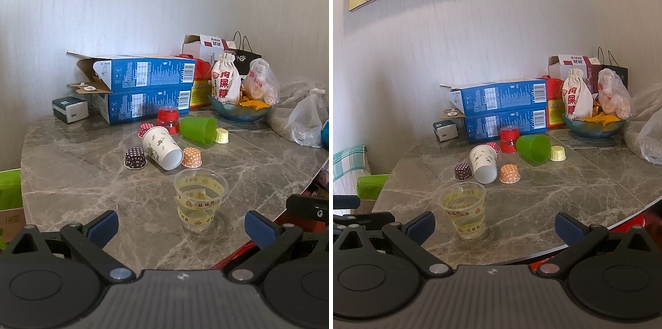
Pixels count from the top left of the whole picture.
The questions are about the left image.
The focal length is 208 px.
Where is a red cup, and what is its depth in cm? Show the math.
Location: (168, 117)
Edges: (156, 120), (178, 120)
Apparent span = 178 − 156 = 22 px
Physical span ≈ 6.1 cm
Depth = focal length × physical span / apparent span = 208 × 6.1 / 22 = 57.7 cm
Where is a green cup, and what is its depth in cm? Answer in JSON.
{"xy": [199, 130], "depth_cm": 51.1}
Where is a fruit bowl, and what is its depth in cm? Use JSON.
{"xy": [239, 107], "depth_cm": 64.7}
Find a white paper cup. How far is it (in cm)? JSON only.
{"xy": [163, 152], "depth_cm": 40.6}
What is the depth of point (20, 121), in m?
0.605
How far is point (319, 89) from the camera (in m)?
0.668
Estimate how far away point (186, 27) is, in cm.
85.2
